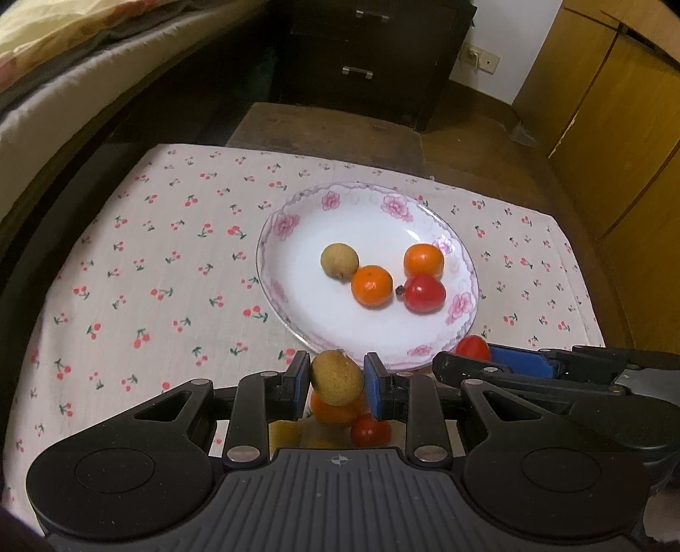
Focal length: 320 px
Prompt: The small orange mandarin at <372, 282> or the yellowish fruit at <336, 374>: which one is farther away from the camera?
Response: the small orange mandarin

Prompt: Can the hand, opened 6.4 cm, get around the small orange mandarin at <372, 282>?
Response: yep

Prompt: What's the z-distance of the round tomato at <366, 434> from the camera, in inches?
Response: about 7.3 in

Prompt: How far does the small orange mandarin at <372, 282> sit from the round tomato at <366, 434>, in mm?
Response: about 111 mm

